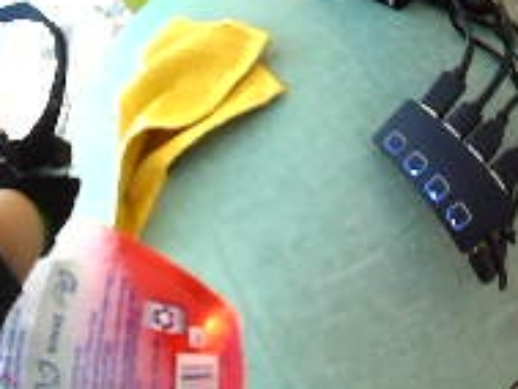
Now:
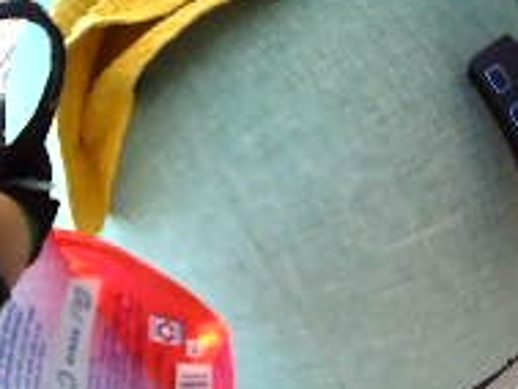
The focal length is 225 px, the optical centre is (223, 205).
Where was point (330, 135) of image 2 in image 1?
[277, 204]
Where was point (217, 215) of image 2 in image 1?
[207, 256]
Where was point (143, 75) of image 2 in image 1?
[173, 164]
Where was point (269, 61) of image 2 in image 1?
[245, 159]
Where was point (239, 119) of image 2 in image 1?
[226, 195]
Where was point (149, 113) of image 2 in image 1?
[174, 186]
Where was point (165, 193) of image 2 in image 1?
[177, 240]
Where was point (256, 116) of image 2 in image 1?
[235, 193]
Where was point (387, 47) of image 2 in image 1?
[320, 141]
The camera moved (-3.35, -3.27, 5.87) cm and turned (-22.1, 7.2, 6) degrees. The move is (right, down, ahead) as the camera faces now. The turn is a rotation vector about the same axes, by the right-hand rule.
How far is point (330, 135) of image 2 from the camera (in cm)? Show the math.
In image 1: (277, 204)
Lens distortion: too large to triangulate
Depth by eye ≈ 9.4 cm
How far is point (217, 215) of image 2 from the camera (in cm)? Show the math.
In image 1: (207, 256)
Lens distortion: small
Corrected for the turn = (207, 256) rotated by (22.1, -7.2, -6) degrees = (179, 171)
Parallax in y = 171 − 215 = -44 px
Pixels from centre = 171 − 205 = -34 px
Depth = (focal length × move down − pixels from centre × move ahead) / parallax = (225 × (-3.27) − (-34) × 5.87) / (-44) = (-735.75 − (-199.58)) / (-44) = -536.17 / (-44) = 12.2 cm
